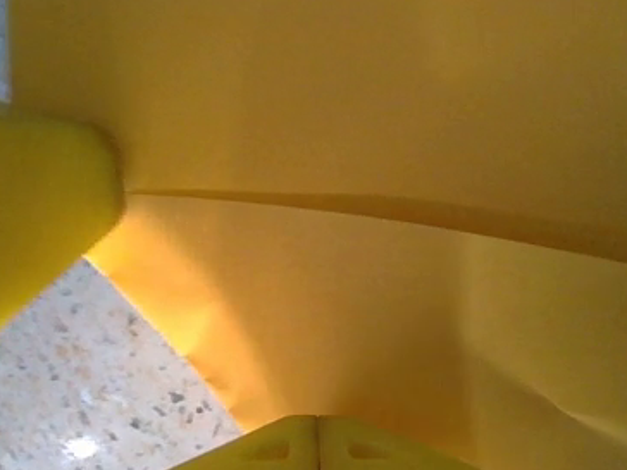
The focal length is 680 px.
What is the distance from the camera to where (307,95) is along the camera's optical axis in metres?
0.101

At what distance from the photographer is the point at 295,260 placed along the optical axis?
10.5cm

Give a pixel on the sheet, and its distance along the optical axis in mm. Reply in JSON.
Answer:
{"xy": [412, 6], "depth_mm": 90}

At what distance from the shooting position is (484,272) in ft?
0.292

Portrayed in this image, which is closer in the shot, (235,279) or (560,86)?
(560,86)

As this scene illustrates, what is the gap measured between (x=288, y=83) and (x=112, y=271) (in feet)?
0.177

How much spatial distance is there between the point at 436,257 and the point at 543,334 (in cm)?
1.7

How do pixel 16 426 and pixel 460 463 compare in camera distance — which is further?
pixel 16 426

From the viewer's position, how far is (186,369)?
13.9 cm

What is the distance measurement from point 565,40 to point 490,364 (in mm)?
43

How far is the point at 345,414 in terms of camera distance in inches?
4.11

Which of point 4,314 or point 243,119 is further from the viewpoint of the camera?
point 243,119

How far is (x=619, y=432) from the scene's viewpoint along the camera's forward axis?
0.083 metres

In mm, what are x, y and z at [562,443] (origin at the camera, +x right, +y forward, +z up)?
(32, 87, -27)

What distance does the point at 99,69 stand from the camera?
0.444ft

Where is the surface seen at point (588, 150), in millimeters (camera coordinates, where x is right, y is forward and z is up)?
(33, 81, 10)

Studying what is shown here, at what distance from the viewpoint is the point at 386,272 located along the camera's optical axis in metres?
0.097
